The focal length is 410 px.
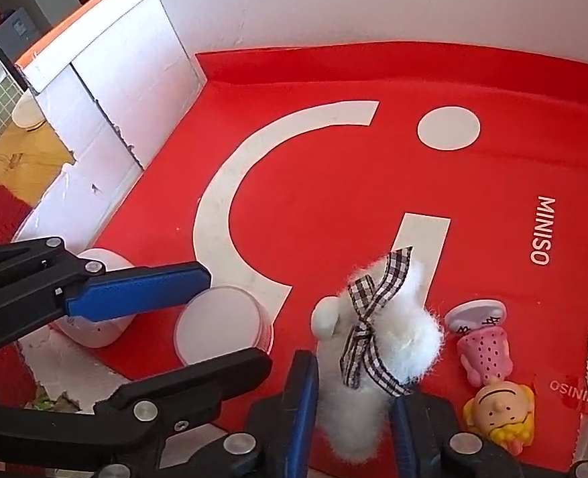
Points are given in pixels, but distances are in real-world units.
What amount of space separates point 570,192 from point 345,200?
102mm

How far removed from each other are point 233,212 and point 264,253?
33mm

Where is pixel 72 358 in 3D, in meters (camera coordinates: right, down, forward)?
(-0.103, 0.052, 0.165)

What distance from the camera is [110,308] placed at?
146mm

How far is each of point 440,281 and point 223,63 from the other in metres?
0.206

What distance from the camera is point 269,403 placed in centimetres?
9.1

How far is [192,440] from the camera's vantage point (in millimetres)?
132

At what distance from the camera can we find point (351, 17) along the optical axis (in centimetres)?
20.2

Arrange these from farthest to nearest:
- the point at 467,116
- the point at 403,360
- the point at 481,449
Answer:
the point at 467,116 > the point at 403,360 > the point at 481,449

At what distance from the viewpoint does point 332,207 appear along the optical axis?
0.617ft

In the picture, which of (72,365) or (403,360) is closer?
(403,360)

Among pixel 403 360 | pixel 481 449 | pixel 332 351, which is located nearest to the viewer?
pixel 481 449

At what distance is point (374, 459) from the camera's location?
0.386 ft

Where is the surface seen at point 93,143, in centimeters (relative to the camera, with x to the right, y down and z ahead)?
(-12.2, -5.8, 22.5)

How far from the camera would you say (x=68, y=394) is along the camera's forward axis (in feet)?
0.434

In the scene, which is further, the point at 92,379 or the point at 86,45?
the point at 86,45

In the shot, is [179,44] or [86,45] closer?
[86,45]

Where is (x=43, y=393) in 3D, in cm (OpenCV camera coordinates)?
(-12.6, 7.3, 16.7)

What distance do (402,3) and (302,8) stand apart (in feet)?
0.191

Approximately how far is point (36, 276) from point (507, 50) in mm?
233

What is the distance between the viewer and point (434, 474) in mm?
66

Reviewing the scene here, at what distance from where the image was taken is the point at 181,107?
276 millimetres

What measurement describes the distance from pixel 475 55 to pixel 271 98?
4.95 inches
